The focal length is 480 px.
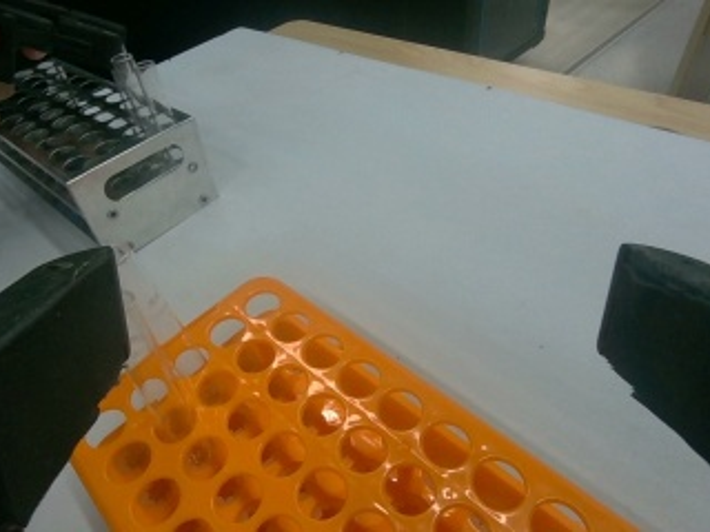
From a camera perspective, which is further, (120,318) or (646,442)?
(646,442)

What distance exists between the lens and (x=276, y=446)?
193mm

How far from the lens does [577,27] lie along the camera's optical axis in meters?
2.27

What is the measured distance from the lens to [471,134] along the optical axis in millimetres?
427

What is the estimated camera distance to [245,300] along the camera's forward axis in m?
0.24

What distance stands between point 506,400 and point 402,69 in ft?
1.32

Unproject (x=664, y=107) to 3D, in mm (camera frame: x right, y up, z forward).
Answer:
(289, 149, 466)

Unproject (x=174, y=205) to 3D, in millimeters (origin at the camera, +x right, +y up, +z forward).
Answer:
(-139, 47, 362)

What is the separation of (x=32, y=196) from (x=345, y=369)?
36.7 cm

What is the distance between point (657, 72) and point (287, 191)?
2.05m

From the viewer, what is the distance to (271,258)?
13.27 inches

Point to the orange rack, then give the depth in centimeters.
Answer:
(325, 424), 19.9 centimeters

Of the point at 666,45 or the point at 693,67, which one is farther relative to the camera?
the point at 666,45

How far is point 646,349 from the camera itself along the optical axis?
7.8 centimetres

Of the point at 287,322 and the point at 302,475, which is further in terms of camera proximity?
the point at 287,322

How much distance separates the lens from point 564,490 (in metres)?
0.17

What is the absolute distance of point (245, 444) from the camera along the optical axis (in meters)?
0.19

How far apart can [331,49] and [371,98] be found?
0.14 m
